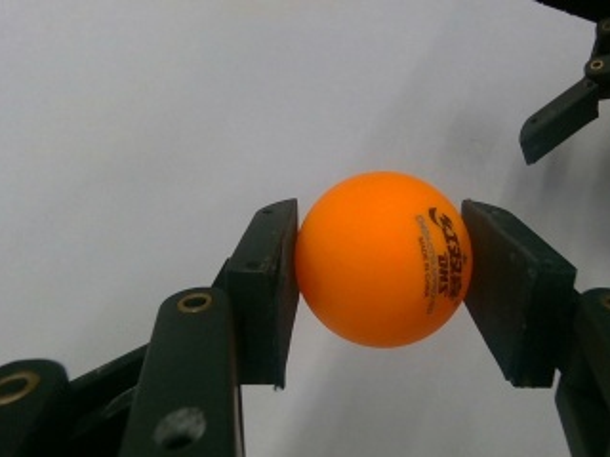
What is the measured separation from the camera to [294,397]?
0.16 metres

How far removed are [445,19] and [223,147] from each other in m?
0.20

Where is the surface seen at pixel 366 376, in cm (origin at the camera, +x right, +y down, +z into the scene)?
(2.6, 6.1, 16.8)

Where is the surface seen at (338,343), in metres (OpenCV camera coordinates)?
(0.014, 0.049, 0.175)

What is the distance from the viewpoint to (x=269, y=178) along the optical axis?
0.22 metres

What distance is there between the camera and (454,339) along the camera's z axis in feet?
0.58

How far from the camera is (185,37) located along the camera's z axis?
0.871 ft

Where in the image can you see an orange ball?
(384,258)

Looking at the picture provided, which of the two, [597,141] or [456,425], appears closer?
[456,425]

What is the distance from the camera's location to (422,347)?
17.6 centimetres

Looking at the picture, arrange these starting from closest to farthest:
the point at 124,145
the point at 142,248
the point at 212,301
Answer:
the point at 212,301 < the point at 142,248 < the point at 124,145

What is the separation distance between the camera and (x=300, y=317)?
0.590ft

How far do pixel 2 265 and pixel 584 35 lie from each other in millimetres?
396

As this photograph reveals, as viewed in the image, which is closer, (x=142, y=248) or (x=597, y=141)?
(x=142, y=248)

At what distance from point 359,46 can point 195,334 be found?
25.6 centimetres

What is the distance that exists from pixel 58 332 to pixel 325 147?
151 millimetres

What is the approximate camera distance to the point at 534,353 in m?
0.07

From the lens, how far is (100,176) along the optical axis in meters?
0.21
